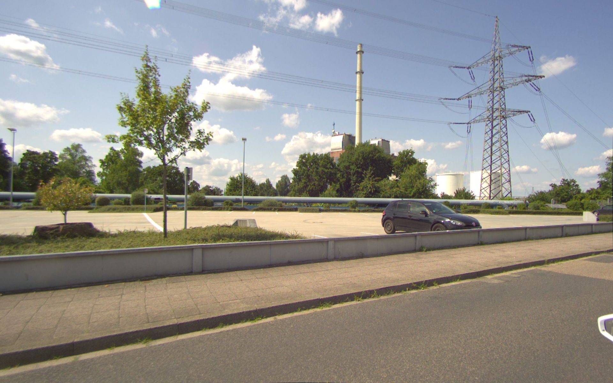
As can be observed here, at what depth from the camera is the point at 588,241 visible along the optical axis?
10.6 m

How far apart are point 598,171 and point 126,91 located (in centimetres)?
7484

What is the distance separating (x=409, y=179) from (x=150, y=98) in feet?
174

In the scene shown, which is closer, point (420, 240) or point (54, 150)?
point (420, 240)

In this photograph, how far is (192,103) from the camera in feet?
24.3

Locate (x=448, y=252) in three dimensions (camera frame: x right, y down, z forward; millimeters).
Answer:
(3412, 1388, 7700)

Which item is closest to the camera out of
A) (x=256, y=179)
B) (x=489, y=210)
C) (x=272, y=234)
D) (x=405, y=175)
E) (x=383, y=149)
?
(x=272, y=234)

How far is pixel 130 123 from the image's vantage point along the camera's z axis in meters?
7.30

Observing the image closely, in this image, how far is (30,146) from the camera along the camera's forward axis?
67895 millimetres

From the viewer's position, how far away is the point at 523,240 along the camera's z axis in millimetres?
10251

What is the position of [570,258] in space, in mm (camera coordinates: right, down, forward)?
(6608, 1560, 7929)

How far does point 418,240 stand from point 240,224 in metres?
4.93

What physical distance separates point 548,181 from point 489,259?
90267mm

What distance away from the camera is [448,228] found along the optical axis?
9.68 meters

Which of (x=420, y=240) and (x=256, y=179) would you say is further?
(x=256, y=179)

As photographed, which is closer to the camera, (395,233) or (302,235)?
(302,235)

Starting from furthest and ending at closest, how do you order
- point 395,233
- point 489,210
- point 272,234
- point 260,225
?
point 489,210 > point 395,233 > point 260,225 > point 272,234

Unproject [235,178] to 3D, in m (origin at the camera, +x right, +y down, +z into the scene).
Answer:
(-16.09, -3.30, 69.22)

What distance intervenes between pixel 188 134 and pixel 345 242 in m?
4.47

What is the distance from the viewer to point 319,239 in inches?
286

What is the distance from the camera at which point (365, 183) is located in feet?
181

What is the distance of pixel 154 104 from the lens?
22.3ft

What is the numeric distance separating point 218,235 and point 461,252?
573cm
